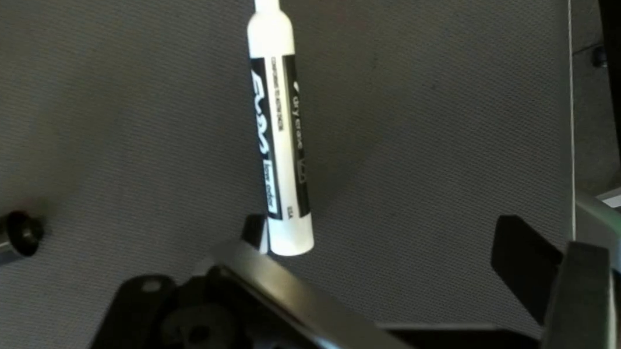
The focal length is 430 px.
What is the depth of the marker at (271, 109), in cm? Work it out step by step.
Actual span ≈ 1.7 cm
Endpoints: (254, 111), (299, 106)
Apparent span = √((299 − 254)² + (111 − 106)²) = 45 px
Distance = focal length × actual span ÷ apparent span = 430 × 1.7 ÷ 45 = 16.2 cm
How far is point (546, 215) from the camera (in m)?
0.211
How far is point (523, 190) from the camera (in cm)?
20.5
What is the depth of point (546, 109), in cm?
19.6
